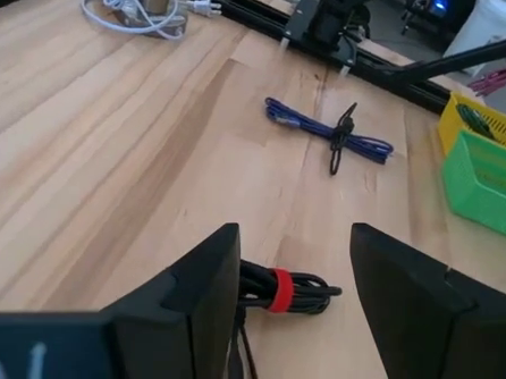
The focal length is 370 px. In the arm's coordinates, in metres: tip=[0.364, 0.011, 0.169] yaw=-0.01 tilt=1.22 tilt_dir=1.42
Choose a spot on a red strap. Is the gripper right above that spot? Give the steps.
Red strap: at (286, 288)
Where the gripper would land: below the picture
Offset right in the picture ≈ 0.053 m
Offset up in the picture ≈ 0.074 m
Picture right, in the arm's axes = (cos(yaw), sin(yaw)) = (cos(-0.01), sin(-0.01)) = (1.000, -0.010)
Picture up, in the arm's axes = (-sin(yaw), cos(yaw)) = (0.010, 1.000)
Move = offset right × picture right + offset up × picture up = 0.053 × (1.000, -0.010) + 0.074 × (0.010, 1.000) = (0.054, 0.073) m
New position = tip + move = (0.364, 0.011) + (0.054, 0.073) = (0.418, 0.084) m
Distance to move = √(0.054² + 0.073²) = 0.091 m
Lined up (within 0.02 m)? 0.091 ≥ 0.02, so no
